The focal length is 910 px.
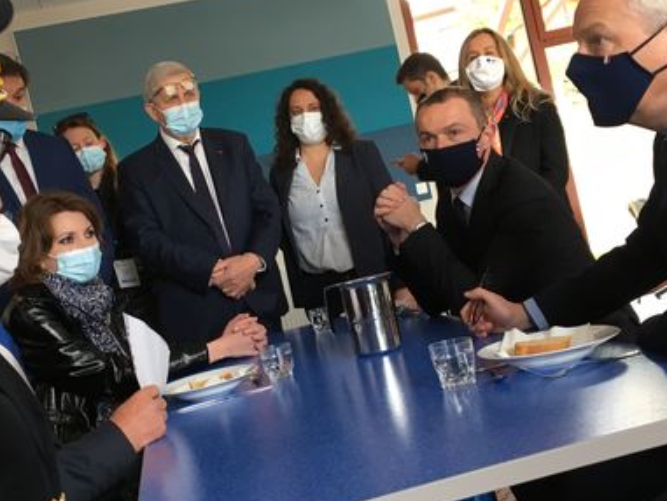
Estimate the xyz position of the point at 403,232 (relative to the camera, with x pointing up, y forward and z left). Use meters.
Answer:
(0.05, 2.43, -0.19)

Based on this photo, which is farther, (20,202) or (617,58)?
(20,202)

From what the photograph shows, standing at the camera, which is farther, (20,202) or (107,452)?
(20,202)

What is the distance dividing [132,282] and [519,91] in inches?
69.8

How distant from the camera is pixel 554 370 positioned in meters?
1.46

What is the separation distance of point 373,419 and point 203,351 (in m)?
1.11

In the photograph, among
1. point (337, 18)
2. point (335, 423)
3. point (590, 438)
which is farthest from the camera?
point (337, 18)

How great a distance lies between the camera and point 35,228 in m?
2.33

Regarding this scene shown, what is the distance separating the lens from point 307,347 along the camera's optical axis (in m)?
2.42

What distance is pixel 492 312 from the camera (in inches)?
74.7

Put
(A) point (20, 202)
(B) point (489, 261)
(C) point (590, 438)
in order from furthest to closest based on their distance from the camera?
1. (A) point (20, 202)
2. (B) point (489, 261)
3. (C) point (590, 438)

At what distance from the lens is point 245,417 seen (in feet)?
5.45

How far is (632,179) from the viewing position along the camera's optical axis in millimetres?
7279

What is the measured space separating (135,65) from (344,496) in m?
5.80

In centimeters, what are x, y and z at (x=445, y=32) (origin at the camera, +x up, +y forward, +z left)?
(167, 699, -86)

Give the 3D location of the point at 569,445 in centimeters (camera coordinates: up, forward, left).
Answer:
(-23, 107, -28)

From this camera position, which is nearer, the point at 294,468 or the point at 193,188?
the point at 294,468

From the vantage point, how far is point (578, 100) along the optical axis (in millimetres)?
7188

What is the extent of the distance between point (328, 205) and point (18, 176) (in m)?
1.13

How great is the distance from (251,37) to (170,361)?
15.1 feet

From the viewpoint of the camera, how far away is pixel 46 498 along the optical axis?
0.98m

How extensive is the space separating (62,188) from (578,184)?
487cm

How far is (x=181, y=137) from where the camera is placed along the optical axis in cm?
335
